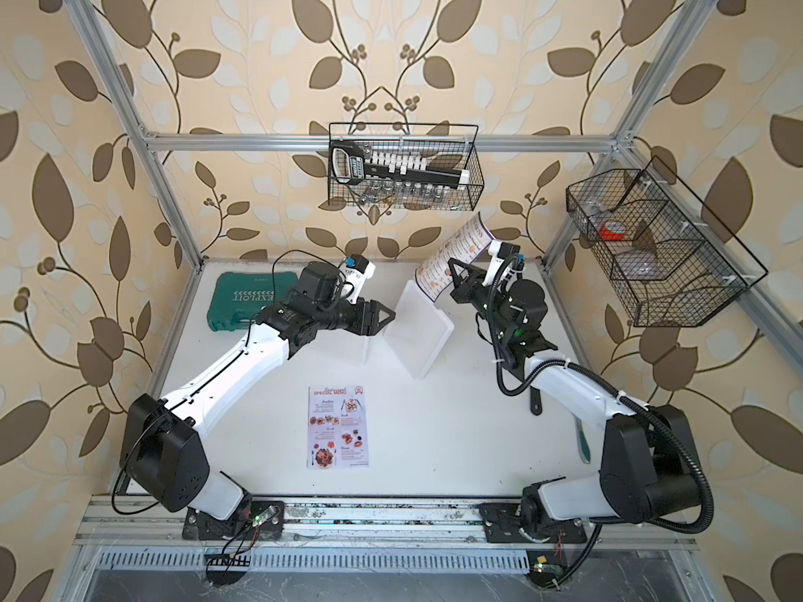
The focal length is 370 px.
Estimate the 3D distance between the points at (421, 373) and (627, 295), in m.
0.46
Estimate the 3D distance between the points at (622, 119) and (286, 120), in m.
0.81
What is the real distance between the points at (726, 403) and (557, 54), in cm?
76.5
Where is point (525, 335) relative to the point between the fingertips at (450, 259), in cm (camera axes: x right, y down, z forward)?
10.0, 15.2, -12.9
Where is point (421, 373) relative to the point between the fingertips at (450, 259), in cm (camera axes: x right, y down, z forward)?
-3.6, 27.5, 13.5
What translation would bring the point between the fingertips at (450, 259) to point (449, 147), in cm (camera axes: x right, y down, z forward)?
3.2, -29.3, 12.2
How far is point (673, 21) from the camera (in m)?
0.75
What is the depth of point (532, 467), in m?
0.82
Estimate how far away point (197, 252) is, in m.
1.23
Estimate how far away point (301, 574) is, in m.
0.70
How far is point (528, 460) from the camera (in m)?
0.83
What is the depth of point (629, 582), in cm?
68.9
